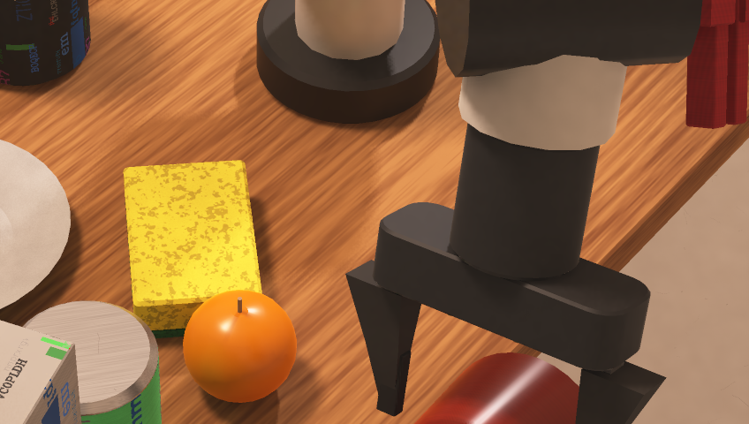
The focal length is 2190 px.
Question: The spot at column 353, row 227 — depth, in feet? A rough figure will do. Format: JSON
Answer: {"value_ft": 4}

Question: The sponge at pixel column 187, row 239 — depth, in feet? A rough figure will do. Format: JSON
Answer: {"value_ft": 4}

Question: The spot at column 100, row 331 — depth, in feet? A rough figure will do. Format: JSON
Answer: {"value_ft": 4}

Question: The spot at column 404, row 102 — depth, in feet? A rough figure will do. Format: JSON
Answer: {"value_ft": 4}

